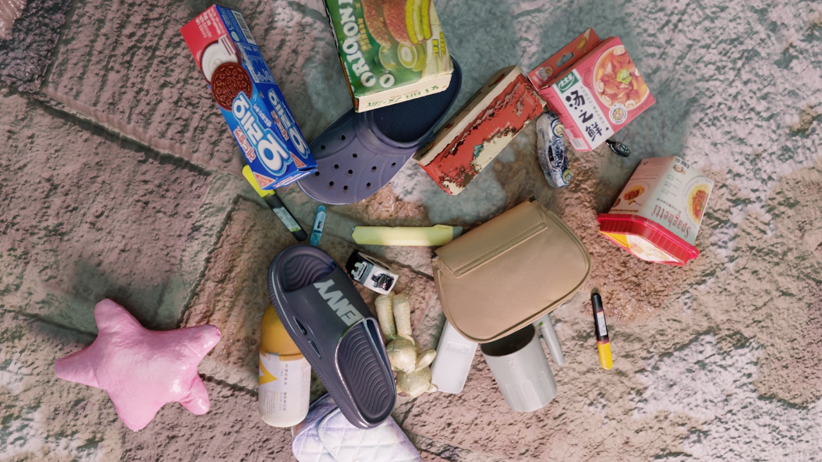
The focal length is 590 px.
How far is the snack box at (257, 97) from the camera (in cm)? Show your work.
Edges: (204, 10), (292, 183)
Actual size: about 22.3 cm
Apparent size = sqrt((292 - 204)^2 + (183 - 10)^2) = 194 px
Depth = focal length * actual size / apparent size = 590 * 22.3 / 194 = 67.8 cm
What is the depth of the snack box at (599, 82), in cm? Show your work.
Edges: (565, 46), (620, 129)
Actual size: about 13.2 cm
Apparent size = sqrt((620 - 565)^2 + (129 - 46)^2) = 100 px
Depth = focal length * actual size / apparent size = 590 * 13.2 / 100 = 77.9 cm
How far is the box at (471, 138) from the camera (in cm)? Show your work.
Edges: (430, 177), (529, 80)
Actual size: about 17.5 cm
Apparent size = sqrt((529 - 430)^2 + (177 - 80)^2) = 139 px
Depth = focal length * actual size / apparent size = 590 * 17.5 / 139 = 74.3 cm
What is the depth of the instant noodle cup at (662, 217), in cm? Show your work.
Edges: (695, 168), (634, 255)
Actual size: about 14.8 cm
Apparent size = sqrt((695 - 634)^2 + (255 - 168)^2) = 106 px
Depth = focal length * actual size / apparent size = 590 * 14.8 / 106 = 82.4 cm
